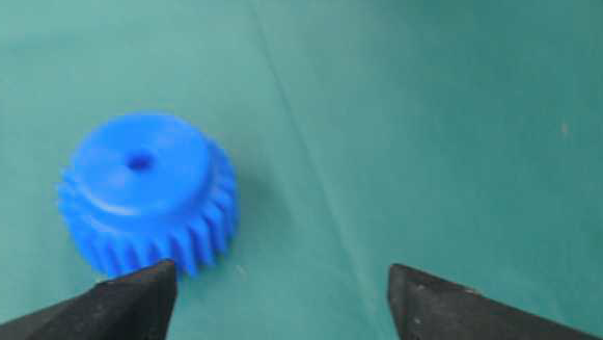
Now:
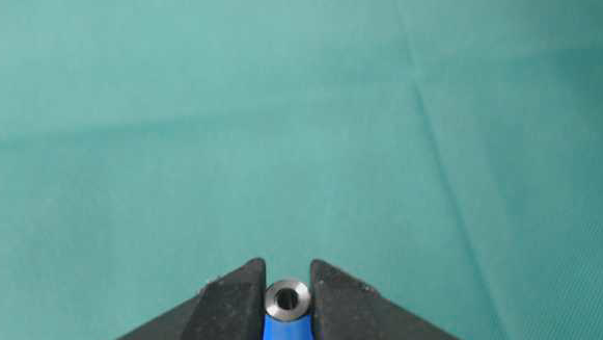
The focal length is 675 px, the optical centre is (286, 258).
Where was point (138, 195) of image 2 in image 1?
[23, 87]
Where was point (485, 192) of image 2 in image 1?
[294, 69]
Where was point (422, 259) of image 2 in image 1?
[245, 113]
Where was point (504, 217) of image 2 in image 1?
[307, 83]
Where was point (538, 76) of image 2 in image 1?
out of view
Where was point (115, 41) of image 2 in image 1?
out of view
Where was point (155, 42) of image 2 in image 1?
out of view
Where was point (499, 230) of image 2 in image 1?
[303, 91]
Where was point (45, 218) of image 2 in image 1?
out of view
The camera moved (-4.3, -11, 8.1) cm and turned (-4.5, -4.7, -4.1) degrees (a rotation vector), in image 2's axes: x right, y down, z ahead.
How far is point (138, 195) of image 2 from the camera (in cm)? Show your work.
In image 1: (23, 87)
Lens distortion: small
Without the rotation = (23, 87) rotated by (4.5, 4.7, 4.1) degrees = (94, 18)
Disparity in y = 18 - 195 = -177 px
Pixels from centre = 18 - 258 = -240 px
Depth = (focal length * move down - pixels from centre * move ahead) / disparity = (675 * (-11) - (-240) * 8.1) / (-177) = (-7425 - (-1944)) / (-177) = -5481 / (-177) = 31.0 cm
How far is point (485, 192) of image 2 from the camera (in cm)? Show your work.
In image 1: (294, 69)
Lens distortion: small
Without the rotation = (294, 69) rotated by (4.5, 4.7, 4.1) degrees = (366, 12)
Disparity in y = 12 - 192 = -180 px
Pixels from centre = 12 - 258 = -246 px
Depth = (focal length * move down - pixels from centre * move ahead) / disparity = (675 * (-11) - (-246) * 8.1) / (-180) = (-7425 - (-1992.6)) / (-180) = -5432.4 / (-180) = 30.2 cm
